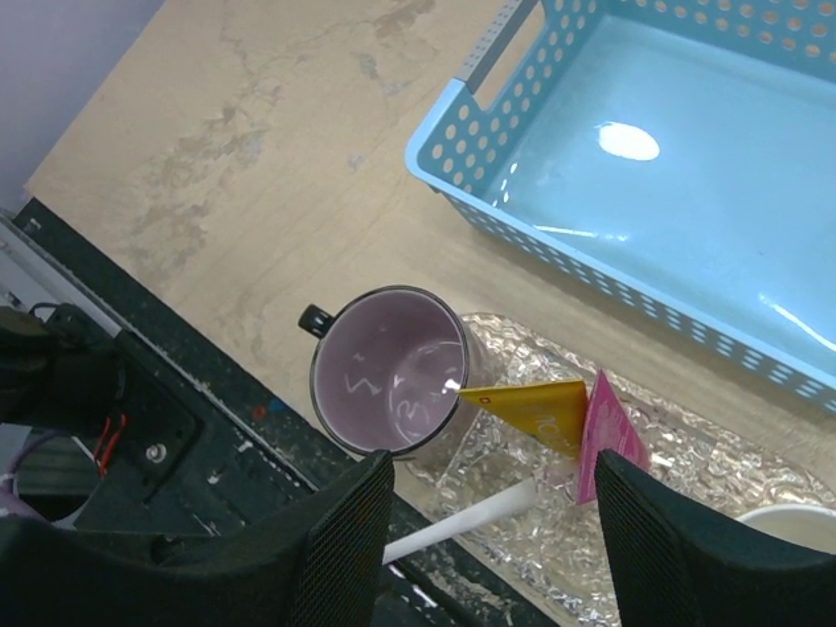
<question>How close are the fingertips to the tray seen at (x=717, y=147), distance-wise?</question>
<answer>0.303 metres</answer>
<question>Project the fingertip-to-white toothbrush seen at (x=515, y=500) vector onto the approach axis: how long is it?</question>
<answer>0.055 metres</answer>
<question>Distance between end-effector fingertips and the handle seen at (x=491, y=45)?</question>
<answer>0.281 metres</answer>
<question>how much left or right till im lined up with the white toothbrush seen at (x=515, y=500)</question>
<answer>right 0.008 metres</answer>
